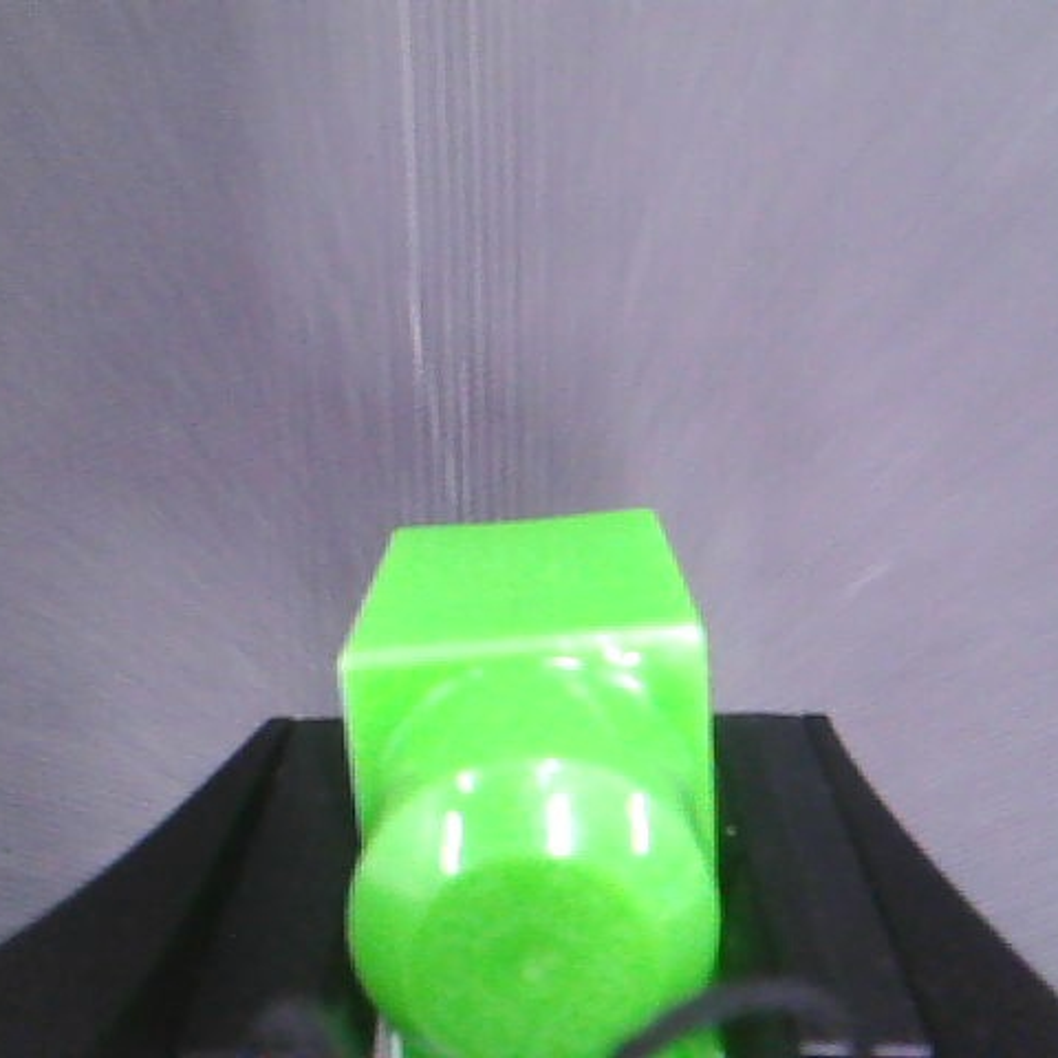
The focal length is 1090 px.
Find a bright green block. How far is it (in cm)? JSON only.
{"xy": [536, 904], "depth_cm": 8.1}
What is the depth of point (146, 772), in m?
0.186
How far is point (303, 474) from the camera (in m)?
0.177
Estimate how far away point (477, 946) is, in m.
0.081
